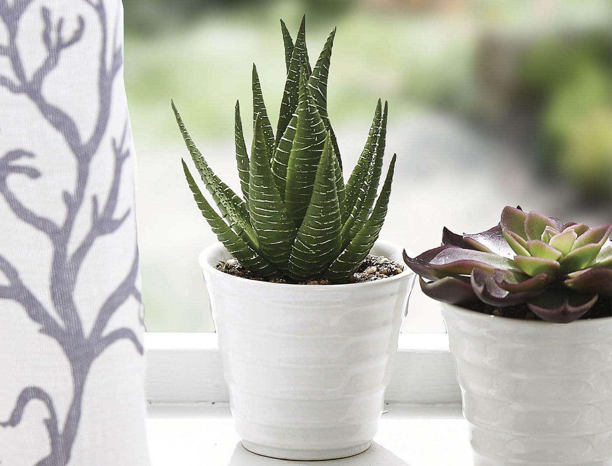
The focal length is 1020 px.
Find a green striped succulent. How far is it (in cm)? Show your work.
Location: (297, 181)
Opposite edges: (298, 279), (302, 18)
Apparent size = √((302 − 298)² + (279 − 18)²) = 261 px
Physical size ≈ 10.8 cm
Distance = focal length × physical size ÷ apparent size = 1020 × 10.8 ÷ 261 = 42.2 cm
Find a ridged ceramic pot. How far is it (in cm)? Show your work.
Location: (307, 358)
Opposite edges: (220, 244), (343, 455)
Apparent size = √((343 − 220)² + (455 − 244)²) = 244 px
Physical size ≈ 10.1 cm
Distance = focal length × physical size ÷ apparent size = 1020 × 10.1 ÷ 244 = 42.2 cm
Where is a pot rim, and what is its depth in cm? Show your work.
Location: (220, 248)
Opposite edges: (199, 265), (414, 274)
Apparent size = √((414 − 199)² + (274 − 265)²) = 215 px
Physical size ≈ 9.4 cm
Distance = focal length × physical size ÷ apparent size = 1020 × 9.4 ÷ 215 = 44.6 cm
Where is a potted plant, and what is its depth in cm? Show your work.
Location: (304, 273)
Opposite edges: (283, 22), (313, 457)
Apparent size = √((313 − 283)² + (457 − 22)²) = 436 px
Physical size ≈ 18.0 cm
Distance = focal length × physical size ÷ apparent size = 1020 × 18.0 ÷ 436 = 42.1 cm
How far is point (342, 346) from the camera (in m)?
0.416
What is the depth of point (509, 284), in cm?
37.2
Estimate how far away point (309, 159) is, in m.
0.411
